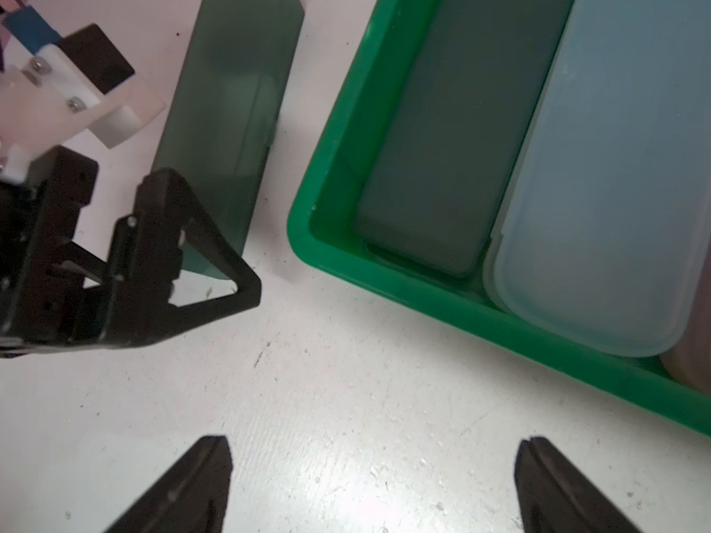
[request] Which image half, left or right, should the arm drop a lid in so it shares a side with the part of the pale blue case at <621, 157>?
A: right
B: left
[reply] A
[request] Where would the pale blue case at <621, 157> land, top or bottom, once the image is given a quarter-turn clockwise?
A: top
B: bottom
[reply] B
